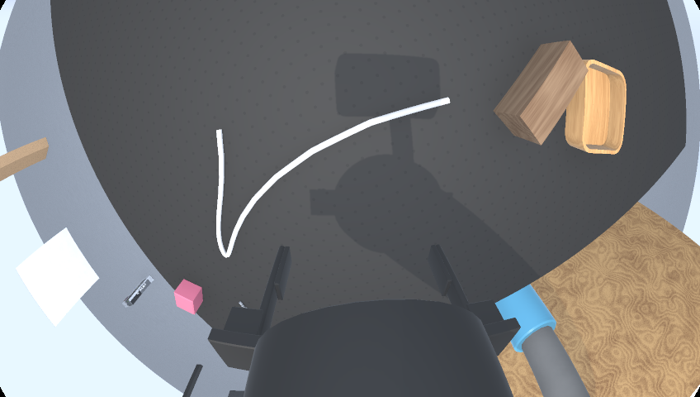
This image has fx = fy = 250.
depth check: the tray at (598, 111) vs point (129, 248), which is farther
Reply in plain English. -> Measured from the camera, the farther of the tray at (598, 111) and point (129, 248) is point (129, 248).
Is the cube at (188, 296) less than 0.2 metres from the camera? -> no
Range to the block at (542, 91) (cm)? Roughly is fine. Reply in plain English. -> The block at (542, 91) lies at roughly 14 centimetres from the camera.
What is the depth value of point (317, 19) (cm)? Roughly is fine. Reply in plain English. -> Relative to the camera, point (317, 19) sits at a depth of 16 centimetres.
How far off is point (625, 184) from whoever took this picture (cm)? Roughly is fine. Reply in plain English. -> The camera sees point (625, 184) at a depth of 20 centimetres.
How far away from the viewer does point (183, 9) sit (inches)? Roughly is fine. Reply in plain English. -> In this image, the depth of point (183, 9) is roughly 6 inches.
